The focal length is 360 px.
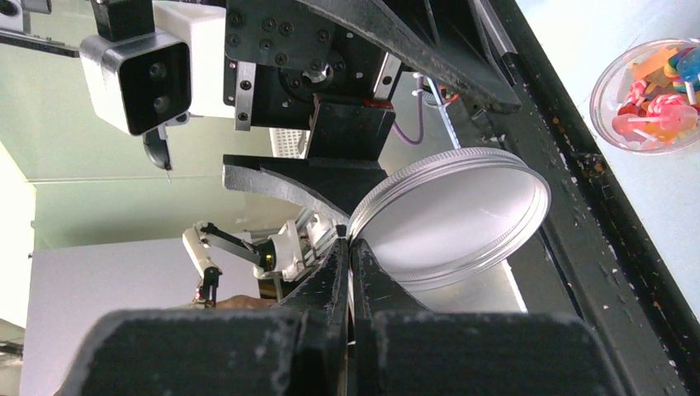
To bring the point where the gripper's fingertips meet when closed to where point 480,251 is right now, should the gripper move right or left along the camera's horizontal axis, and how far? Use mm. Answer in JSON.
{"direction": "right", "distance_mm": 62}

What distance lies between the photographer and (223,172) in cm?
20.5

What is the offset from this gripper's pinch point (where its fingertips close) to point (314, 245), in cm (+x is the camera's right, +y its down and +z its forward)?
(-10.1, 10.7, 80.5)

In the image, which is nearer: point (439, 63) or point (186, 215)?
point (439, 63)

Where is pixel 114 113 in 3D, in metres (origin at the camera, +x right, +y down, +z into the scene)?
(-0.110, -0.039, 0.162)

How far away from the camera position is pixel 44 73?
1.22m

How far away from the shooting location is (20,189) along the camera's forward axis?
158.9cm

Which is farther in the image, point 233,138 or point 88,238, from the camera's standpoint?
point 88,238

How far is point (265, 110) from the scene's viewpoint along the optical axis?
211 millimetres

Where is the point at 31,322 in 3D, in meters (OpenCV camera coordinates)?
(-1.430, 0.554, 1.567)

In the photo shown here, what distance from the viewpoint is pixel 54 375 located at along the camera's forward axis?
1.48 metres

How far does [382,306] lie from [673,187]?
1.130 ft

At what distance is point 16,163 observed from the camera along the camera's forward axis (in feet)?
4.84

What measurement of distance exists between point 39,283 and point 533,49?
2.17 m

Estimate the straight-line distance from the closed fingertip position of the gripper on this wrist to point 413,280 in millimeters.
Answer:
41

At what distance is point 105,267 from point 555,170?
2023 mm

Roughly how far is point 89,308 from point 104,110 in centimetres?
192.6

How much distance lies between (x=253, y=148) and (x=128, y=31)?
4.777ft

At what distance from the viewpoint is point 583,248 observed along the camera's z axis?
1.187ft

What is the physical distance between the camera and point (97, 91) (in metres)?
0.16

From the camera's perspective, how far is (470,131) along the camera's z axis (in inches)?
18.89

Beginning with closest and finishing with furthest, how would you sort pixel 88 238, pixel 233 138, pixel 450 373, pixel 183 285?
pixel 450 373 < pixel 233 138 < pixel 183 285 < pixel 88 238

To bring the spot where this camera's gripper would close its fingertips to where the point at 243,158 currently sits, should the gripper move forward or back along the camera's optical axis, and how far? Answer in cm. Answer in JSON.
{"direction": "forward", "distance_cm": 5.7}

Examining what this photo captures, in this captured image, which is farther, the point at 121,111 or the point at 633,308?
the point at 633,308

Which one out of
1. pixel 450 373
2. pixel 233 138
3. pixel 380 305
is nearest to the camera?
pixel 450 373

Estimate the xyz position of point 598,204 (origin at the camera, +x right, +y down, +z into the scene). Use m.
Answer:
(0.246, 0.005, 0.354)

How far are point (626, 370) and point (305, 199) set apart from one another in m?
0.35
